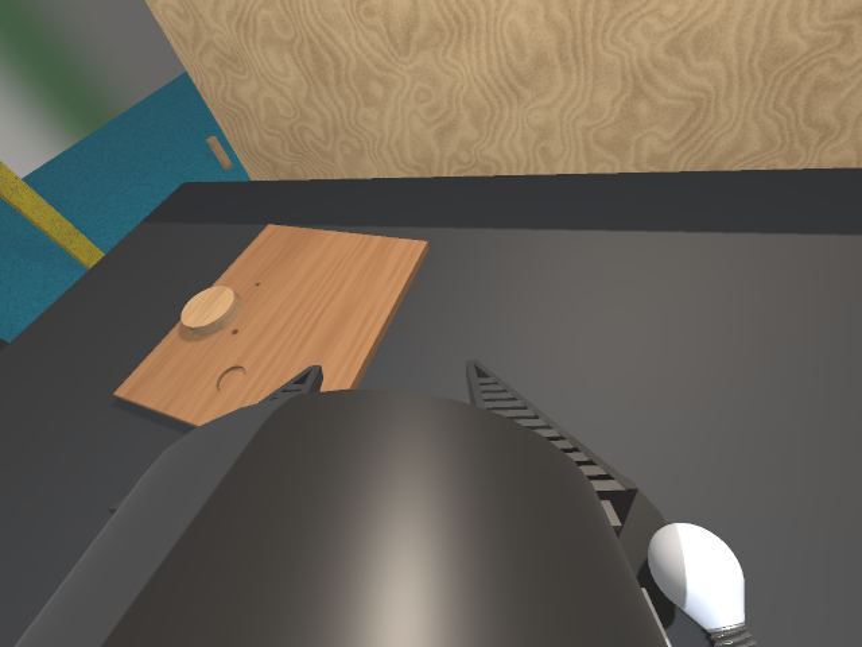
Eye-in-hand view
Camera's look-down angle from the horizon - 51 degrees
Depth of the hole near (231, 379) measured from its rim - 0.003 meters
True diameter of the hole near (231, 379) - 0.022 meters
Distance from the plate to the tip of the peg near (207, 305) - 0.011 meters
